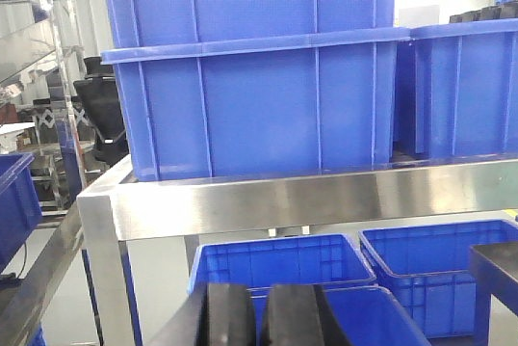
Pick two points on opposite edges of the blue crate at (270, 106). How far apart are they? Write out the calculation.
Physical size ≈ 31.9 cm
Edges: (124, 118), (393, 97)
Size in pixels = √((393 - 124)² + (118 - 97)²) = 270 px
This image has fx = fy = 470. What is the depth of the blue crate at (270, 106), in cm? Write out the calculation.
Depth = focal length × physical size / size in pixels = 470 × 31.9 / 270 = 55.5 cm
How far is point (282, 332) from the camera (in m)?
0.09
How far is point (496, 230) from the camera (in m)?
1.34
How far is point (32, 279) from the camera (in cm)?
87.8
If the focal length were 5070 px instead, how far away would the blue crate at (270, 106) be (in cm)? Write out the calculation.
Depth = focal length × physical size / size in pixels = 5070 × 31.9 / 270 = 599.0 cm
